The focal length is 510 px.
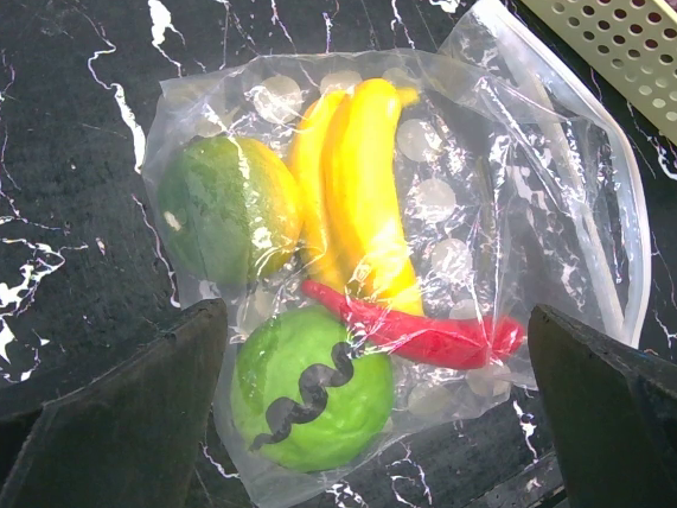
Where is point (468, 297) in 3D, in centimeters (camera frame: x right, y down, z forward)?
(8.7, 2.9, 33.4)

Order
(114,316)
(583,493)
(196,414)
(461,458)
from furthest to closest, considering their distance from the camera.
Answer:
(461,458) → (114,316) → (196,414) → (583,493)

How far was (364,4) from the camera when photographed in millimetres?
336

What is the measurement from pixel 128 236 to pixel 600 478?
26.2 centimetres

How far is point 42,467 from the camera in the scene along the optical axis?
7.3cm

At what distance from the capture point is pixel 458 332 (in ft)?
0.868

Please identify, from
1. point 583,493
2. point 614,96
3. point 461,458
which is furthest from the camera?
point 614,96

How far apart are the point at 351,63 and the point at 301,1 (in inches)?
2.60

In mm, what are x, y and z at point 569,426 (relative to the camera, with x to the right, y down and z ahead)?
(53, 39, 112)

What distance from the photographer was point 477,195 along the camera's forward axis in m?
0.343

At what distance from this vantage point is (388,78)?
0.315 meters

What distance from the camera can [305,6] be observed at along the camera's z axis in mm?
326

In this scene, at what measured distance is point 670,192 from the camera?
38.1cm

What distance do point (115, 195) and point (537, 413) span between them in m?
0.297

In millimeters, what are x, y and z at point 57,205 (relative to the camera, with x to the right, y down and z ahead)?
(-149, -26, 285)

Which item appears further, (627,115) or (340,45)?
(627,115)

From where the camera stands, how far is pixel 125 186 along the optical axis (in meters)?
0.293

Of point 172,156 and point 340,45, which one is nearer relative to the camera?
point 172,156

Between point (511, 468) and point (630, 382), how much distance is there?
282mm

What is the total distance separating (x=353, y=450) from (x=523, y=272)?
0.178 metres

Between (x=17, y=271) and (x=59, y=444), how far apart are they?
239 mm

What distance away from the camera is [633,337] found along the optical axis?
29.1 cm
